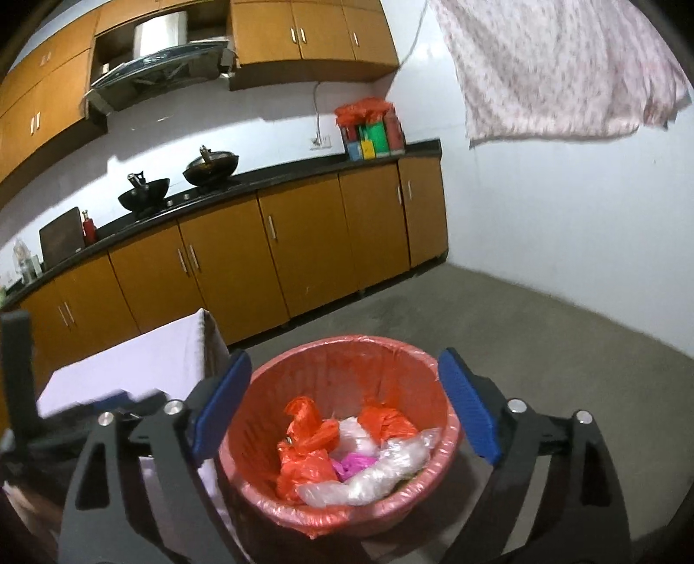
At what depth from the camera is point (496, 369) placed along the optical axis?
827mm

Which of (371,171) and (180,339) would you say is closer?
(180,339)

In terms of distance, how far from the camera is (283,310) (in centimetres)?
130.4

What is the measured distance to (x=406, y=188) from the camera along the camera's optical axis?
4.681 ft

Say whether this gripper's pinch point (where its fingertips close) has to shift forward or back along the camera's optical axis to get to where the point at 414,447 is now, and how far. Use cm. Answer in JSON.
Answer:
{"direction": "forward", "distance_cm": 12.0}

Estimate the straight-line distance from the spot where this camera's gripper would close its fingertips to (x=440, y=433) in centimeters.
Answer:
19.8

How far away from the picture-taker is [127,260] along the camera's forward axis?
0.874m

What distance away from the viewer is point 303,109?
1.546 meters

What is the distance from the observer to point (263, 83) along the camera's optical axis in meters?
1.320

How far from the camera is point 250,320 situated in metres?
1.235

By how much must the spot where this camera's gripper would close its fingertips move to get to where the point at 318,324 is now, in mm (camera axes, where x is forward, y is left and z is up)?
(1243, 141, -177)

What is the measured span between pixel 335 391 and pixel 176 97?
6.131 ft

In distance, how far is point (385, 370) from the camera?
37.2cm

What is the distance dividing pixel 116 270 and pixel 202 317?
0.801 meters

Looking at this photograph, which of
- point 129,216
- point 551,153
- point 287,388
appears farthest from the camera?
point 129,216

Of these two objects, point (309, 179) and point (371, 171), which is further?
point (371, 171)

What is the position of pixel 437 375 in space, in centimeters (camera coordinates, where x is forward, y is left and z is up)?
(28.5, -10.6, -10.8)

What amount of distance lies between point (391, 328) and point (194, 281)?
0.930 metres

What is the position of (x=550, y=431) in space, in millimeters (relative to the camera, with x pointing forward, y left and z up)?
(56, -65, -47)

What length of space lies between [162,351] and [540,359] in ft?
3.871

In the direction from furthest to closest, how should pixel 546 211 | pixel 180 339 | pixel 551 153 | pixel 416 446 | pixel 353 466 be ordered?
1. pixel 546 211
2. pixel 551 153
3. pixel 180 339
4. pixel 353 466
5. pixel 416 446

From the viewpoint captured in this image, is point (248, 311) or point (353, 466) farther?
point (248, 311)

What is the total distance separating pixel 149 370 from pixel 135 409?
324 mm

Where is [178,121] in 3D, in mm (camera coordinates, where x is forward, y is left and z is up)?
(1196, 1045, 1010)

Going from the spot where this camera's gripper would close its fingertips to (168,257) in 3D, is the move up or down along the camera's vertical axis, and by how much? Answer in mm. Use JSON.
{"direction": "up", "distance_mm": 146}

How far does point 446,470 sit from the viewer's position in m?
0.184

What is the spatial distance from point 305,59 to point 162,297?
4.862ft
